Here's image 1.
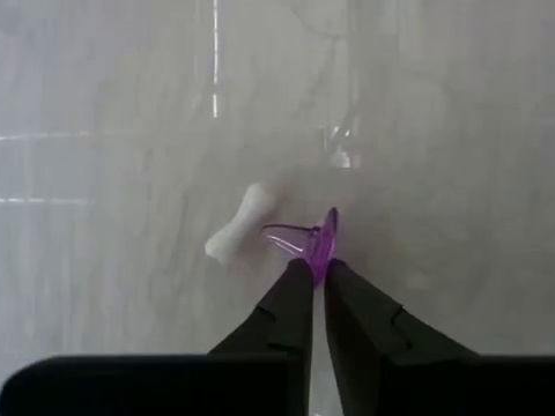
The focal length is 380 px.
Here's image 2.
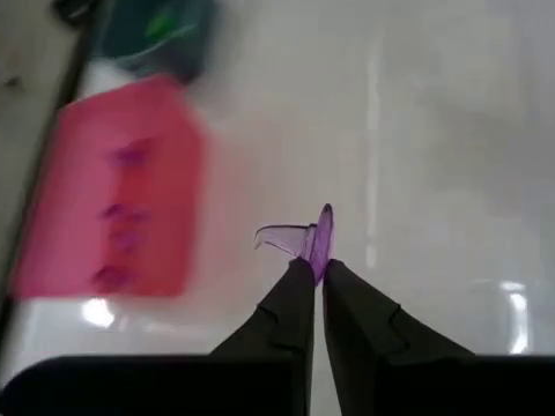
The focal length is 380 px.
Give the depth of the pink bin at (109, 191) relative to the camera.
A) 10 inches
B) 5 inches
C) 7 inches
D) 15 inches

D) 15 inches

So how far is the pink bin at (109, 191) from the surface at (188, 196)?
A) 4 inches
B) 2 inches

A) 4 inches

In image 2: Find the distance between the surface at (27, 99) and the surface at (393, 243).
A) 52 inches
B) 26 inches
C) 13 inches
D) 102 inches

D) 102 inches

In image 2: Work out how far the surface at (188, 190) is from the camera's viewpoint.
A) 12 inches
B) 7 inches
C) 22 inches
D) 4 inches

A) 12 inches

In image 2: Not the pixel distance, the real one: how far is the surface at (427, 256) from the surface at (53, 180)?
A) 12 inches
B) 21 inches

A) 12 inches

